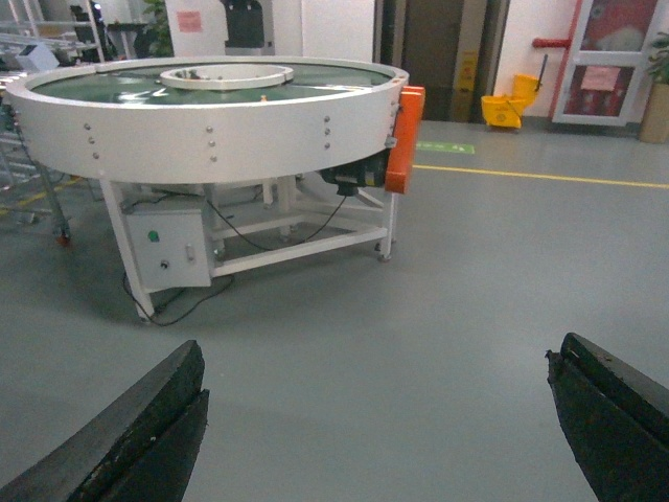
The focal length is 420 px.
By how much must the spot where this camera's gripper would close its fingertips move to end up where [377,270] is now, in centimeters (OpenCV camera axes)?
(15.3, 2.1, 188.6)

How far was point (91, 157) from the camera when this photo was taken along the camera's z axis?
1305 millimetres

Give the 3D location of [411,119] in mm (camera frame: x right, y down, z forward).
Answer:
(264, -549, 1634)

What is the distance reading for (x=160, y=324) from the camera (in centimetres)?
164.2

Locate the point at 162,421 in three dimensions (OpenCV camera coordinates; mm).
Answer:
(-35, 31, 81)

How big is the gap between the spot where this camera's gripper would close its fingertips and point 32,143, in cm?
169.0

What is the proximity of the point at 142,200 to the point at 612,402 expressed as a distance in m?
1.640

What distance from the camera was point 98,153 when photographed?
1290 millimetres

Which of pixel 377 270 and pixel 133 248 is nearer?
pixel 133 248

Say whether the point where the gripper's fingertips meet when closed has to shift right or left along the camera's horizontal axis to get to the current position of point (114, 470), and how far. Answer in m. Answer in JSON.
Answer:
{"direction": "left", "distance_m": 0.047}

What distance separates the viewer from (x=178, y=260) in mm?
1518

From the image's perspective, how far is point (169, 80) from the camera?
1.724 metres

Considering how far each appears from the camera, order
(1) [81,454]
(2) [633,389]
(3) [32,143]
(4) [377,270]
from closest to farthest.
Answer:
1. (1) [81,454]
2. (2) [633,389]
3. (3) [32,143]
4. (4) [377,270]

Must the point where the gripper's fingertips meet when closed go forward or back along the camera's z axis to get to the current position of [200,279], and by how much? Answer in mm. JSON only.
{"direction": "forward", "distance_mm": 1471}

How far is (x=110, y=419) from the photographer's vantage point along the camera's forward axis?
2.86 inches

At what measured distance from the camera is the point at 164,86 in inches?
68.48

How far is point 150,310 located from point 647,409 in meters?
1.737

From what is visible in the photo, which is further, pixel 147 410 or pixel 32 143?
pixel 32 143

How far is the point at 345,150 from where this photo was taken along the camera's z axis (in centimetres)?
146.4

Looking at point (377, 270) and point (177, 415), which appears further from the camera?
point (377, 270)

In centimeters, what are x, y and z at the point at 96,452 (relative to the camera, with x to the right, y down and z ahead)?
(-4.0, 3.1, 6.8)

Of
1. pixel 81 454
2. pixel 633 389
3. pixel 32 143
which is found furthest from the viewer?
pixel 32 143

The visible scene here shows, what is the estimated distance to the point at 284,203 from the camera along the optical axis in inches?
83.85

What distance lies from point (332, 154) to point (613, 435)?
1.420 meters

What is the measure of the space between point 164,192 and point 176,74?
2.290 feet

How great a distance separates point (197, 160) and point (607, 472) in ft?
4.432
